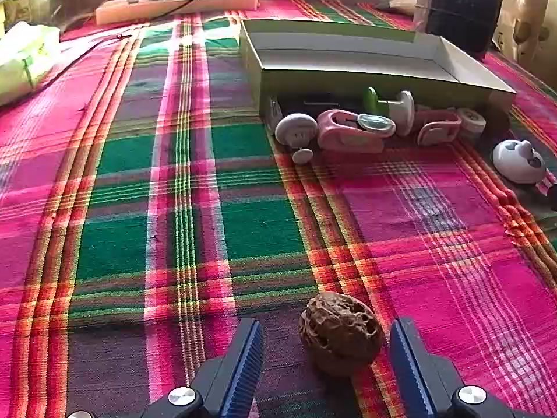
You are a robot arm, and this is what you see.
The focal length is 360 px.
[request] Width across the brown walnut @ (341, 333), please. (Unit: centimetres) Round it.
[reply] 3 centimetres.
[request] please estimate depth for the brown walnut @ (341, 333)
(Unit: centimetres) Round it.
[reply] 12 centimetres.
